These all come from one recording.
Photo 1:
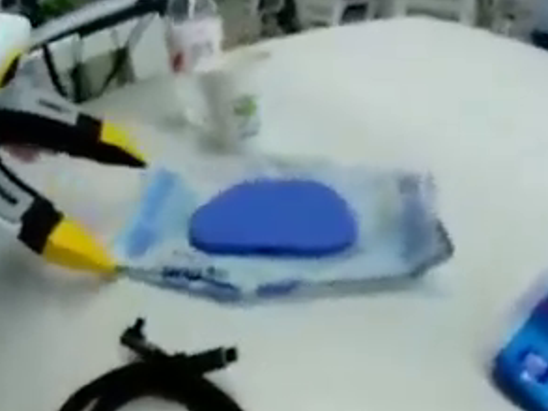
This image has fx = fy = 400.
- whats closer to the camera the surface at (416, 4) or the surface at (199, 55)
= surface at (199, 55)
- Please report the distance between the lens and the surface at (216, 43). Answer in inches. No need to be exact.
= 15
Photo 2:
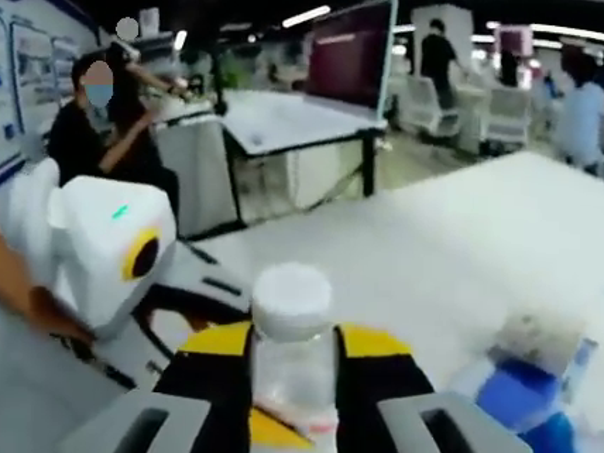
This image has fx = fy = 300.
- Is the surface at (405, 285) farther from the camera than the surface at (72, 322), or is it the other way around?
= surface at (405, 285)
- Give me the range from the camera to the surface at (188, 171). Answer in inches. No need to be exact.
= 62
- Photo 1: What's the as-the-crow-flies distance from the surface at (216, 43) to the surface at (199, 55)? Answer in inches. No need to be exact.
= 1
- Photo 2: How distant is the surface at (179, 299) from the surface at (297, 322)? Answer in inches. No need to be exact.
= 4
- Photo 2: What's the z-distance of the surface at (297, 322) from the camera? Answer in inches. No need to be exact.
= 4
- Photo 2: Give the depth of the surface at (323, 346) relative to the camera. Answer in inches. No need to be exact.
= 4
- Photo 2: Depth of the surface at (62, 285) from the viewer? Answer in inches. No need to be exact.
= 4
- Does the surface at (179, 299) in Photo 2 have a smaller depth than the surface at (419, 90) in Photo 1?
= Yes.
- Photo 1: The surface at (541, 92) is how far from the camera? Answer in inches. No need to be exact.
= 19
